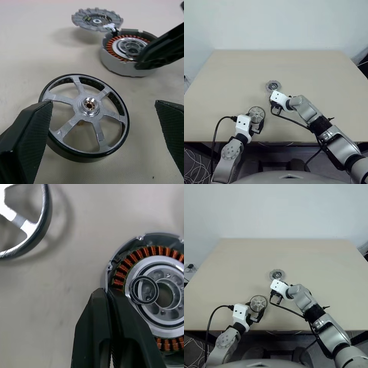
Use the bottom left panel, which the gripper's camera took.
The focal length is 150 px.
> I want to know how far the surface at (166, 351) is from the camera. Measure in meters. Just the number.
0.101
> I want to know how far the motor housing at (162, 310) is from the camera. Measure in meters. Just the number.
0.105
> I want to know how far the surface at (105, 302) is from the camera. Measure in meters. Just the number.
0.073
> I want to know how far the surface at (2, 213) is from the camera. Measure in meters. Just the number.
0.109
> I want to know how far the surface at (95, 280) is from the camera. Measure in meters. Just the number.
0.121
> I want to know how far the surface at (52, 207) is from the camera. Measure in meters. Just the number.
0.121
